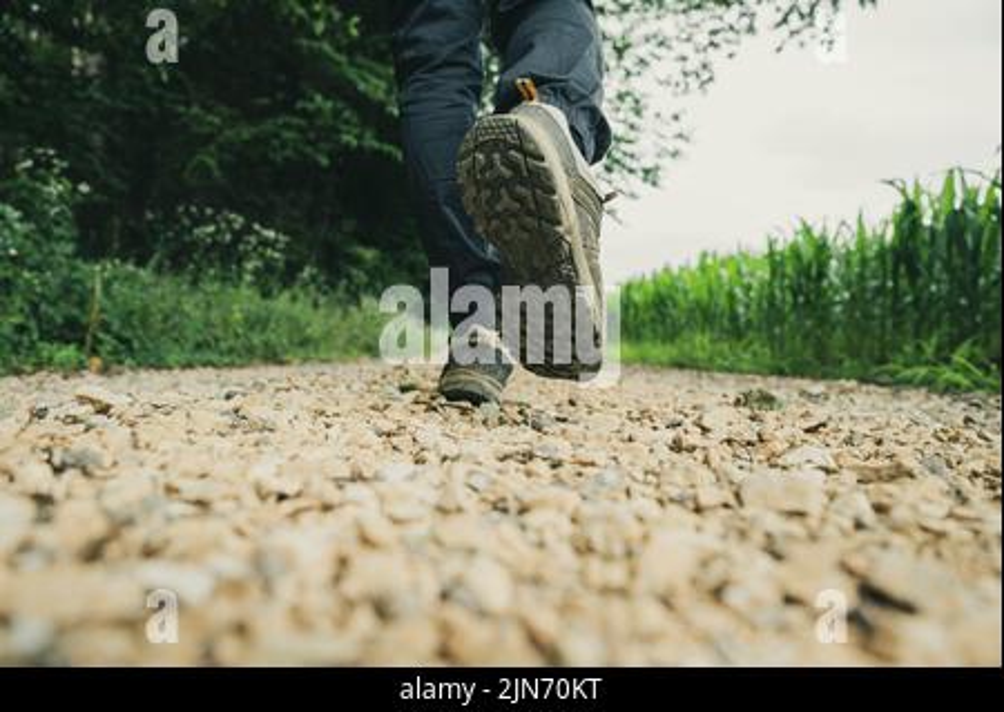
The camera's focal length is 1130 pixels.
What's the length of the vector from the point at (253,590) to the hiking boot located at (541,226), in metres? Approximately 0.553 m.
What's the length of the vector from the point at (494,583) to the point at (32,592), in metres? Approximately 0.261 m.
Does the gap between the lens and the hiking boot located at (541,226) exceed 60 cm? Yes.
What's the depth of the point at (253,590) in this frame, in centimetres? Approximately 65.2 cm.
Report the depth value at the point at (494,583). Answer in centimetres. Approximately 67.1 cm.
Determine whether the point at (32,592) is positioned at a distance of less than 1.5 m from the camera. Yes.
